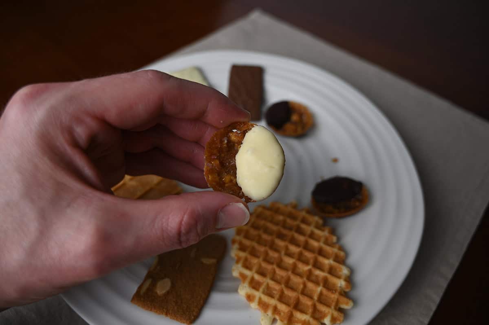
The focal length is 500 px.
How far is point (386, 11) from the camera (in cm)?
48.4
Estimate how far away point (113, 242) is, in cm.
20.0
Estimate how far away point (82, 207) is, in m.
0.202
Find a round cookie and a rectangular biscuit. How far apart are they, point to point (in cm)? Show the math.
Round cookie: at (244, 161), depth ≈ 23.5 cm
Rectangular biscuit: at (247, 88), depth ≈ 34.8 cm
Difference in the image plane ≈ 5.1 cm
Depth difference = 34.8 - 23.5 = 11.3 cm
Straight-line distance = √(difference in the image plane² + depth difference²) = √(5.1² + 11.3²) = 12.4 cm
